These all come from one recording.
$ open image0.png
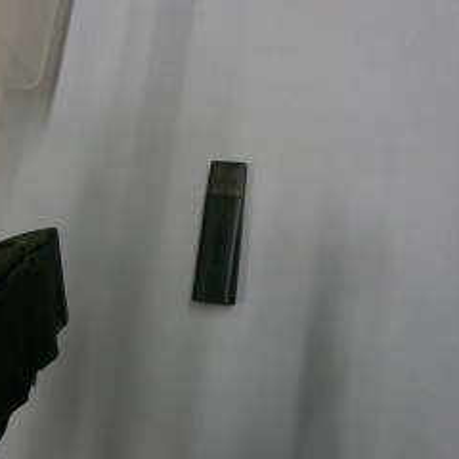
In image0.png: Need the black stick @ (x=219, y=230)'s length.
6.1 centimeters
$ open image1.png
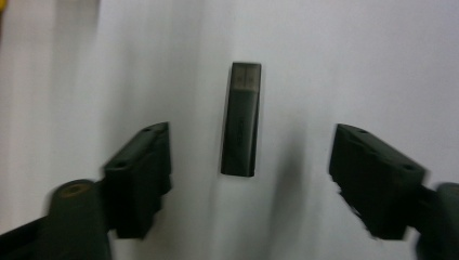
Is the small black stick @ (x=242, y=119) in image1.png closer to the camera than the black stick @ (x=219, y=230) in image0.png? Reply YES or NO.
YES
